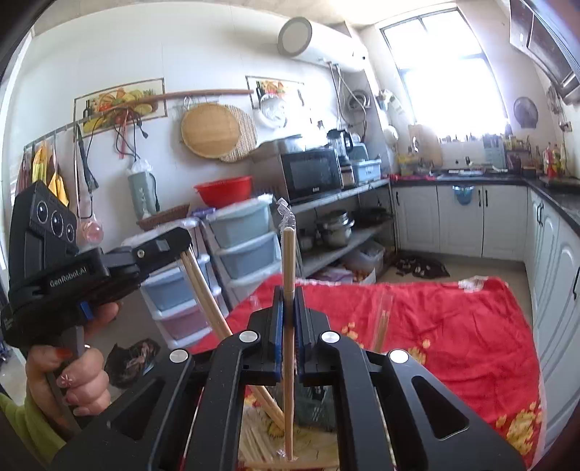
Would you say the point at (x=407, y=317) sits under 0.18 meters away from the camera? (yes/no)

No.

the depth at the point at (x=204, y=124), in metres? A rough figure will do.

Its depth is about 1.1 meters.

is the camera less than 4 meters away from the point at (x=380, y=86)
(yes/no)

Yes.

From the camera, how far is the point at (x=378, y=143), in metres? A rough figure will do.

Somewhere near 2.0 meters.

From the viewpoint of this shot, is the point at (x=433, y=201) under 4 meters away? (yes/no)

Yes.

The point at (x=407, y=262) closer than the point at (x=133, y=354)? (yes/no)

No.

